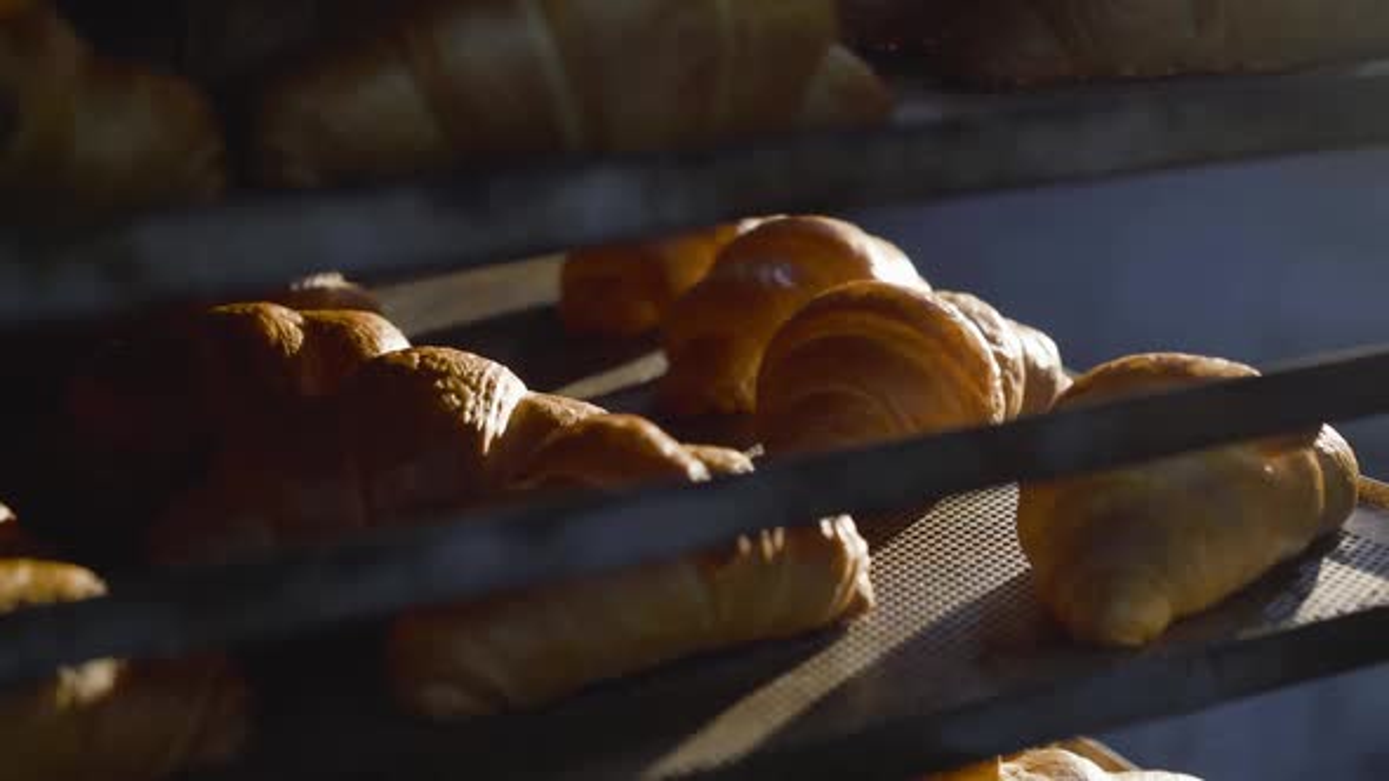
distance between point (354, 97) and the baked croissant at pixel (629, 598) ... 16.1 cm.
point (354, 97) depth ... 51.8 cm.
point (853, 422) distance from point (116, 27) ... 25.4 cm.
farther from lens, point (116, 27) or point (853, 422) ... Point (853, 422).
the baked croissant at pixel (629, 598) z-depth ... 60.1 cm.
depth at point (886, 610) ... 66.1 cm.
